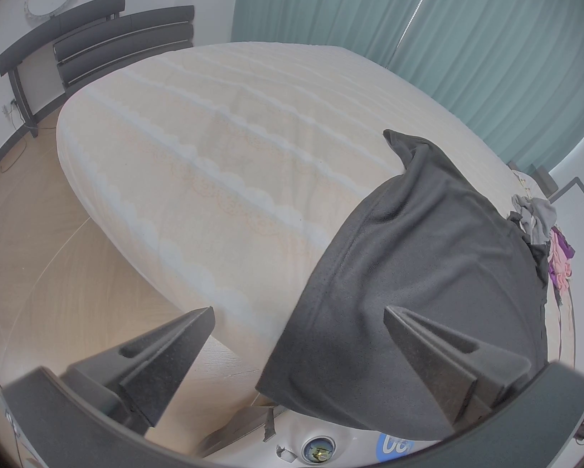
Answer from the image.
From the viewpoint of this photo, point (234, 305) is 11.6 centimeters away.
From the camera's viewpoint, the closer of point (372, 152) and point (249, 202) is point (249, 202).
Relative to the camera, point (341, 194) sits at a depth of 17.4 centimeters.
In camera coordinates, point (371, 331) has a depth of 11.4 centimeters.
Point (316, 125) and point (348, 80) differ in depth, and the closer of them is point (316, 125).
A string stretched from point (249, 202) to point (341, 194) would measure 8.8 centimeters.
